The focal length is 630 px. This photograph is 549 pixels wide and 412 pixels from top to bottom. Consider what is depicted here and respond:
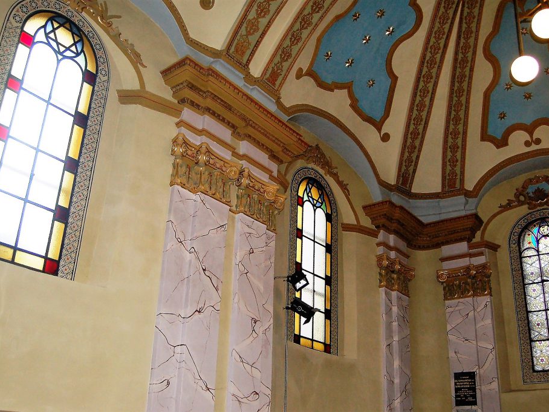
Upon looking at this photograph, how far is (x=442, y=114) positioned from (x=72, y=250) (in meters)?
7.62

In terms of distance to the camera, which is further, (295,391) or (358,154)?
(358,154)

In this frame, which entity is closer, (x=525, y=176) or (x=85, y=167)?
(x=85, y=167)

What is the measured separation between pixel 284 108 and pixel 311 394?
419cm

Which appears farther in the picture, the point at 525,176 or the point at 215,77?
the point at 525,176

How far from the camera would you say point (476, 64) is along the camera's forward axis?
11.5 meters

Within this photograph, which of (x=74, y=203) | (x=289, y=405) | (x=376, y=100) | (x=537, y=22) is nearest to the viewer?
(x=537, y=22)

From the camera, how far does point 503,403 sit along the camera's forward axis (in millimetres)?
10577

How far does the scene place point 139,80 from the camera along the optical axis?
309 inches

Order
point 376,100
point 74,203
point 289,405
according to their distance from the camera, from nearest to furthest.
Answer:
point 74,203, point 289,405, point 376,100

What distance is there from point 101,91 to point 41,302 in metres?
2.83

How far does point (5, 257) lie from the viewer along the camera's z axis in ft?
20.4

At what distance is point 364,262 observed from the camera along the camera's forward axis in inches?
431

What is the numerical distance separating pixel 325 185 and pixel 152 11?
422 centimetres

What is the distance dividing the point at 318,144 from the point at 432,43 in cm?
262

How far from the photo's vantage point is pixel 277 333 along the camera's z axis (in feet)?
28.1

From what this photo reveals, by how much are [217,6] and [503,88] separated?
5.98 metres

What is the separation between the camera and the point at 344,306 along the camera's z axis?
10.4 metres

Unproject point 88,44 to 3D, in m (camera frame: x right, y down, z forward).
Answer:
(-2.25, -1.95, 7.70)

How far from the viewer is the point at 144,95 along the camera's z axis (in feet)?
25.4

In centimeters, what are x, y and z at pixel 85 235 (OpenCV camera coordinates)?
(-210, 32, 706)

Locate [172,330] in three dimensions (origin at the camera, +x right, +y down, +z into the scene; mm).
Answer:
(-1110, 1349, 6885)

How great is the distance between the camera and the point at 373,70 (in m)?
10.8
